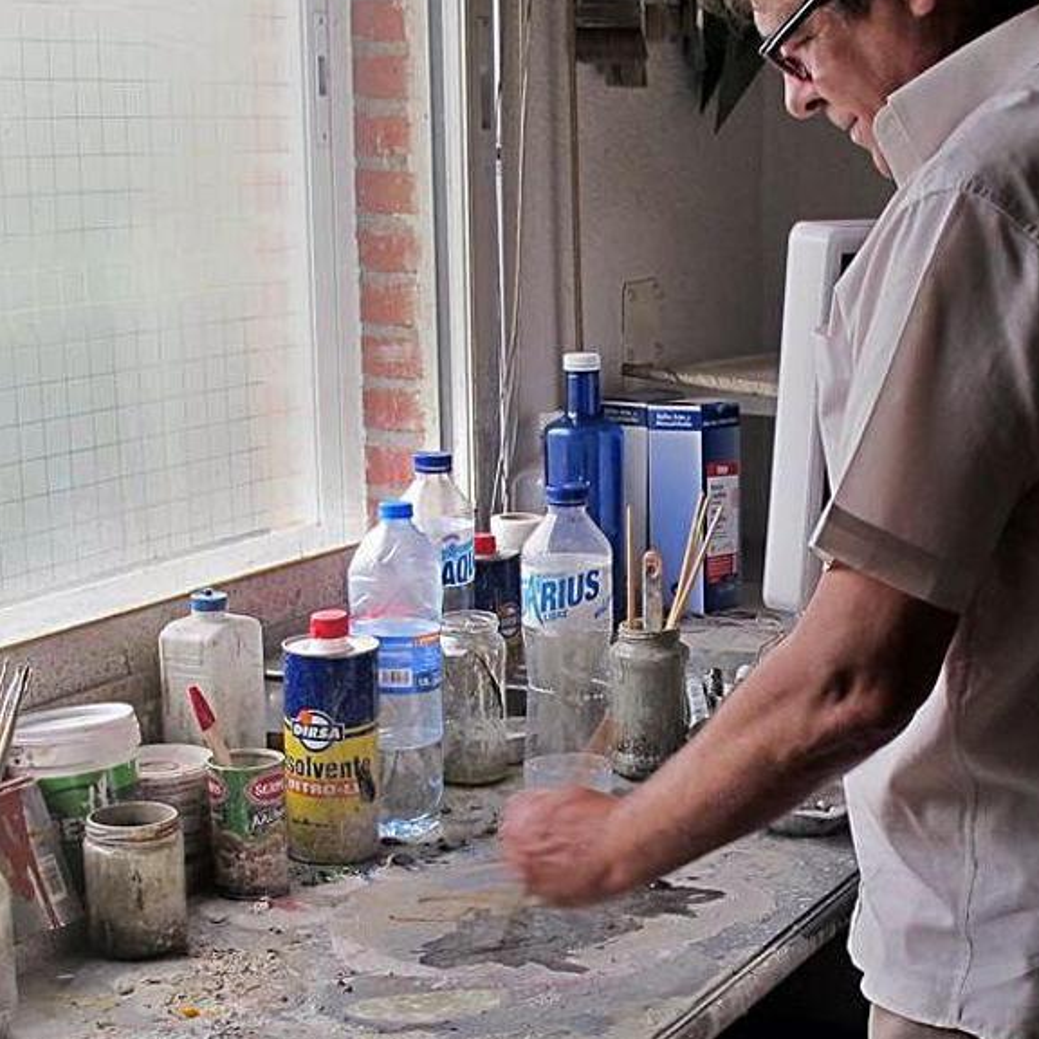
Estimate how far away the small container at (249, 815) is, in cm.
184.8
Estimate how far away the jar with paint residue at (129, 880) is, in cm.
172.1
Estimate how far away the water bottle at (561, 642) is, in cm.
225.8
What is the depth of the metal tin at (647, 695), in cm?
212.1
